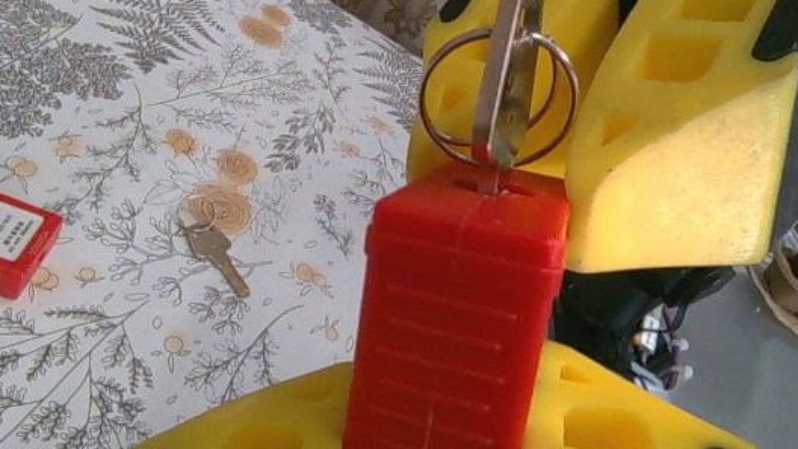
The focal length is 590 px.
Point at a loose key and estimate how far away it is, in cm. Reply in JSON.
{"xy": [213, 253], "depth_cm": 33.7}
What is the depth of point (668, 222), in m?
0.08
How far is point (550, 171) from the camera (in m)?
0.09
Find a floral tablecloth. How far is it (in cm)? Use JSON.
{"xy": [112, 52], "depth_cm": 40.2}
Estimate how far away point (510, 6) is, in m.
0.07
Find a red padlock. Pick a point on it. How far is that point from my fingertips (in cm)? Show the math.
Where the fingertips would meet: at (429, 387), depth ≈ 9.4 cm
Red padlock: at (451, 324), depth ≈ 6.2 cm
Forward = object depth - fingertip depth = 6.2 - 9.4 = -3.2 cm
Right of the fingertips ≈ 0.2 cm
Down from the fingertips ≈ -1.8 cm
Straight-line distance = √(forward² + right² + down²) = √((-3.2)² + 0.2² + (-1.8)²) = 3.7 cm
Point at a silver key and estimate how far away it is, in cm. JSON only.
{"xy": [507, 80], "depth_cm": 7.3}
